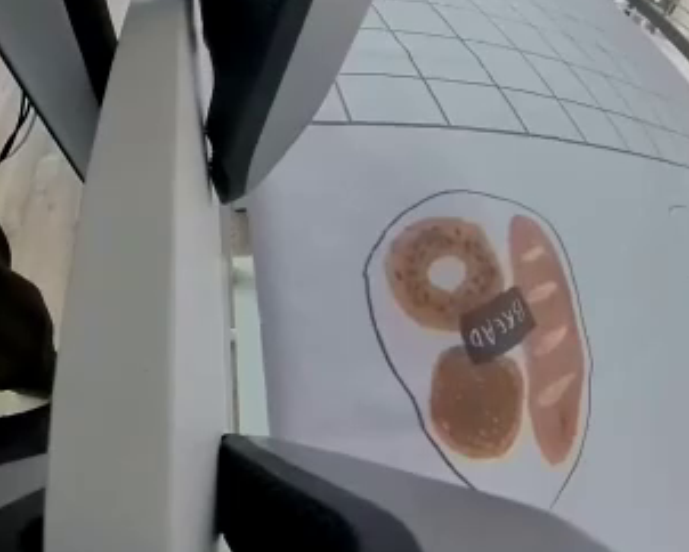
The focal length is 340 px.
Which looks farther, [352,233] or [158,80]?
[352,233]

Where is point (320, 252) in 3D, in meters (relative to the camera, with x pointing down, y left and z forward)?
(-0.011, 0.011, 0.168)

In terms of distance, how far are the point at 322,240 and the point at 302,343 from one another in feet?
0.169

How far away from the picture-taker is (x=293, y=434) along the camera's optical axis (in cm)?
13.3

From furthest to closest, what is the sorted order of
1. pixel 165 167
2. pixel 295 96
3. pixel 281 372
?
pixel 281 372 → pixel 295 96 → pixel 165 167

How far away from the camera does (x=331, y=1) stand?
74mm

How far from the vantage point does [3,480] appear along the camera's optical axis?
4.1cm

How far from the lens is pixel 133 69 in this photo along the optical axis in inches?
2.79

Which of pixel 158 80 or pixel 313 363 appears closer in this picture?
pixel 158 80

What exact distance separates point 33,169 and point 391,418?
1.355 meters

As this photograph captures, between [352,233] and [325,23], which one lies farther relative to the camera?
[352,233]

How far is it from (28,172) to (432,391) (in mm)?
1368

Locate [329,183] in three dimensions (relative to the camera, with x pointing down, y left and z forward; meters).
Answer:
(-0.049, 0.006, 0.186)

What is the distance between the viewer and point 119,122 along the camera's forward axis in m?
0.062

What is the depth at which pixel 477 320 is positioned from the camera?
0.578 ft

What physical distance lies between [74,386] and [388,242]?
157mm

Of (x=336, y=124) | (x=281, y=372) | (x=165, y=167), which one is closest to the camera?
(x=165, y=167)

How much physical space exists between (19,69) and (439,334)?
180mm

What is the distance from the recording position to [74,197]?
0.856 metres

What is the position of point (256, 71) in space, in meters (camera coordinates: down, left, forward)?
(-0.052, 0.019, 0.078)

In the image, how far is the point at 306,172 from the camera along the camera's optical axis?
186mm

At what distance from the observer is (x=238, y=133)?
0.088 meters

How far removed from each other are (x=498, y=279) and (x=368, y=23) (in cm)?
23.0
